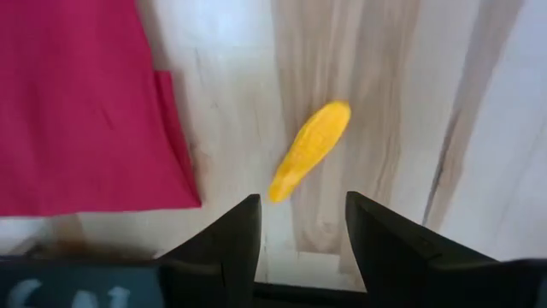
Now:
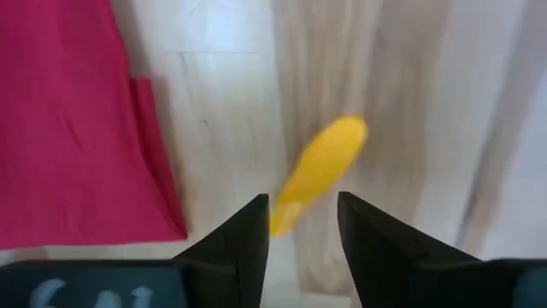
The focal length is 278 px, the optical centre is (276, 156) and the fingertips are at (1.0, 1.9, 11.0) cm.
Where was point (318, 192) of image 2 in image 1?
[311, 165]
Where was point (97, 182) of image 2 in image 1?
[125, 160]
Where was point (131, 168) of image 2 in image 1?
[155, 148]
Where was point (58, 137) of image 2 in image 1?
[93, 123]
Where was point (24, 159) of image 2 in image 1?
[64, 142]
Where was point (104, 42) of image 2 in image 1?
[133, 41]
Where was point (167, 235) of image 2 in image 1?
[184, 203]
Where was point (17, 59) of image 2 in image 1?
[58, 56]
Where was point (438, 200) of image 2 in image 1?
[412, 171]
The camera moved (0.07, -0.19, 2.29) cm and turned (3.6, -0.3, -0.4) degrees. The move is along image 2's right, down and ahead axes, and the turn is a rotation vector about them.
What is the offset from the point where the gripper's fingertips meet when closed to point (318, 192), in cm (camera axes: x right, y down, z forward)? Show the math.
Same point in image 1: (311, 165)
Lens distortion: small
Corrected for the turn = (311, 165) rotated by (-3.6, 0.3, 0.4) degrees = (312, 183)
Shift in y = 183 - 192 = -9 px, too small to triangulate
Depth by eye ≈ 11.2 cm
Right of the camera = (x - centre x) · depth / focal length = (318 - 276) · 11.2 / 278 = 1.7 cm
Down from the camera = (y - centre y) · depth / focal length = (192 - 156) · 11.2 / 278 = 1.5 cm
From the fingertips = (right, down, depth) - fingertips = (1.7, 1.5, 11.2) - (1.0, 1.9, 11.0) = (0.7, -0.4, 0.2) cm
Between the fingers? yes
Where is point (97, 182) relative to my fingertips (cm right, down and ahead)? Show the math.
Same point in image 1: (125, 160)
Lens distortion: small
Corrected for the turn = (125, 160) rotated by (-3.6, 0.3, 0.4) degrees = (126, 176)
Shift in x = 126 - 97 = 29 px
Pixels from centre = 126 - 276 = -150 px
Depth = (focal length · move right - pixels from centre · move ahead) / shift = (278 · 0.07 - (-150) · 2.29) / 29 = (19.46 - (-343.5)) / 29 = 362.96 / 29 = 12.5 cm
Right of the camera = (x - centre x) · depth / focal length = (97 - 276) · 12.5 / 278 = -8.0 cm
Down from the camera = (y - centre y) · depth / focal length = (182 - 156) · 12.5 / 278 = 1.2 cm
From the fingertips = (right, down, depth) - fingertips = (-8.0, 1.2, 12.5) - (1.0, 1.9, 11.0) = (-9.0, -0.7, 1.5) cm
Between the fingers? no
